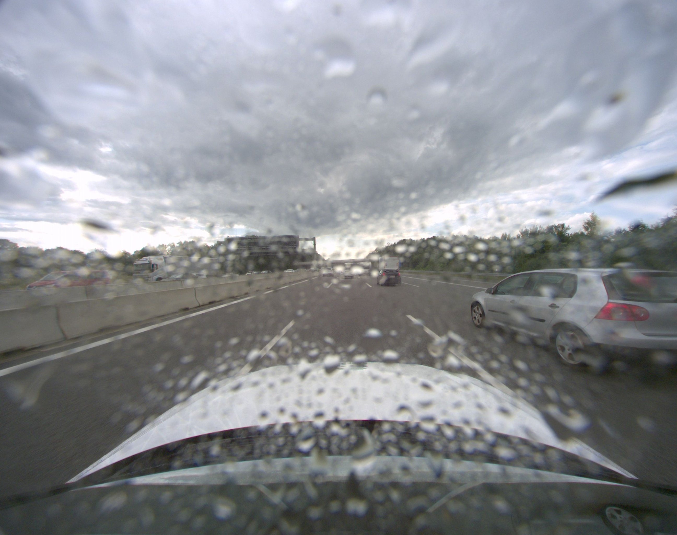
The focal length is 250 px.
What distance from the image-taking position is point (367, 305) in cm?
1031

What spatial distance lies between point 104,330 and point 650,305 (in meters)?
10.3

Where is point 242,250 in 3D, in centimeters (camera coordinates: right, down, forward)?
(-2882, -447, 7224)

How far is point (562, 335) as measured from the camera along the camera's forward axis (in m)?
3.85

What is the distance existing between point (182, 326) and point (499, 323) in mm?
7533

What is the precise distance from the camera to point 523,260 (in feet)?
132

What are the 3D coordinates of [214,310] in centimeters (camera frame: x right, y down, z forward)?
(-476, 162, 933)

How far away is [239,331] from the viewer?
6241 mm

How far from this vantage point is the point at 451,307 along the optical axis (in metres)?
9.44

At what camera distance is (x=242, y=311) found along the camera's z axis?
9.15 meters

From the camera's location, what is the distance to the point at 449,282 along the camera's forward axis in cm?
2477

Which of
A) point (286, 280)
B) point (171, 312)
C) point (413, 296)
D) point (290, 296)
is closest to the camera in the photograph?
point (171, 312)

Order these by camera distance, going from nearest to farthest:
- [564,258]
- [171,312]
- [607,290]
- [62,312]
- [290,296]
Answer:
[607,290]
[62,312]
[171,312]
[290,296]
[564,258]

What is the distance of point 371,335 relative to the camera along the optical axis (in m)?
5.74

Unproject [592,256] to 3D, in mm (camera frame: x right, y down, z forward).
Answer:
(27605, -1069, 28065)

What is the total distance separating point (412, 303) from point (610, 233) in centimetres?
3196

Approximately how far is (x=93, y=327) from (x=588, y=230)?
41505mm

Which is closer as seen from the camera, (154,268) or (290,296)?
(290,296)

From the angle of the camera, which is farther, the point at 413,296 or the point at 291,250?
the point at 291,250

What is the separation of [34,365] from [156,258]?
1378 inches

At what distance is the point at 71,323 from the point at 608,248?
40932mm

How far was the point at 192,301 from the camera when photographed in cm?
1034

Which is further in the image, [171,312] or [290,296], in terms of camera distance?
[290,296]
